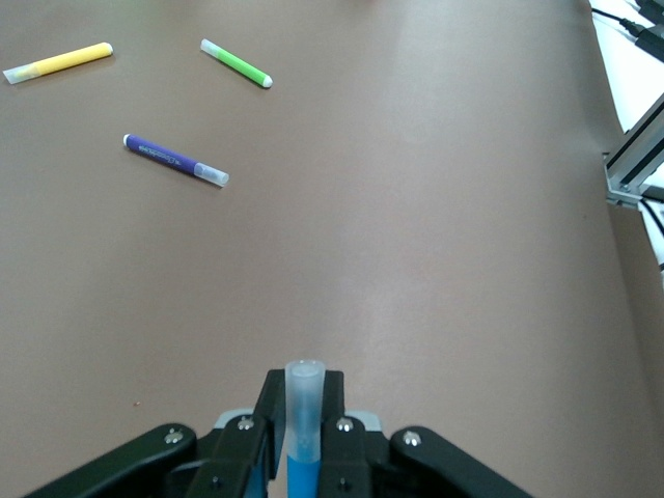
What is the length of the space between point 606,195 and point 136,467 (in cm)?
56.2

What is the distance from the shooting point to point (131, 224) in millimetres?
398

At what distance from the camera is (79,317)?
0.340 meters

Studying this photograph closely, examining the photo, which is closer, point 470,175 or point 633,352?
point 633,352

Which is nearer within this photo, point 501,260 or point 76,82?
point 501,260

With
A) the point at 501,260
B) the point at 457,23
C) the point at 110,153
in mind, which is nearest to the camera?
the point at 501,260

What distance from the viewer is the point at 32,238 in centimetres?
37.9

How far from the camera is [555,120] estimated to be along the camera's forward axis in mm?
565

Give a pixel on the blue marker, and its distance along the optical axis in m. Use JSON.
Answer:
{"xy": [305, 425], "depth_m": 0.142}

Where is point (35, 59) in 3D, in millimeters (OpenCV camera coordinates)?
(-397, -254, 529)

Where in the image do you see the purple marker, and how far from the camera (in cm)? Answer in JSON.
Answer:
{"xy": [175, 160], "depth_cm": 43.8}

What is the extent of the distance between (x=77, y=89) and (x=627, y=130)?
0.749 metres

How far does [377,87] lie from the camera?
567 millimetres

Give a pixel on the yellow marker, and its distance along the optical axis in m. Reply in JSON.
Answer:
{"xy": [59, 63], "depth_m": 0.517}

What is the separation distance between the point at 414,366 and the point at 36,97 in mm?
542

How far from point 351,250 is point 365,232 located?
28mm

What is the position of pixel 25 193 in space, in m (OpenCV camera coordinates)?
(-0.316, -0.059, 0.407)

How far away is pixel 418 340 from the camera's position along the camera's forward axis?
36.0 cm

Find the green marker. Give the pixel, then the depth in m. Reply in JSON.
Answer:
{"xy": [236, 63], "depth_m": 0.552}

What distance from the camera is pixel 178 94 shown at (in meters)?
0.518

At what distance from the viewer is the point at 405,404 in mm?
327
